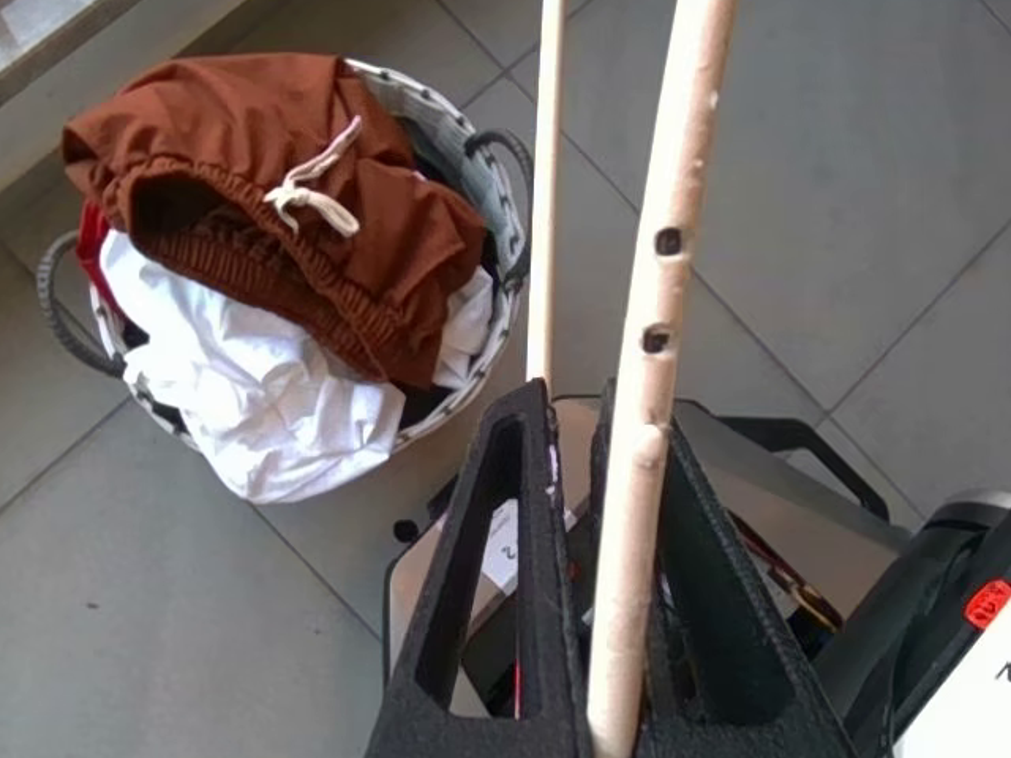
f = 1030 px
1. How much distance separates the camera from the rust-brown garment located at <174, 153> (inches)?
29.1
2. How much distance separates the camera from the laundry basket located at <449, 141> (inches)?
36.9
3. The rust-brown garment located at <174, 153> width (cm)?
30.7
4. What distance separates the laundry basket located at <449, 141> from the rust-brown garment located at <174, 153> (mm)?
285
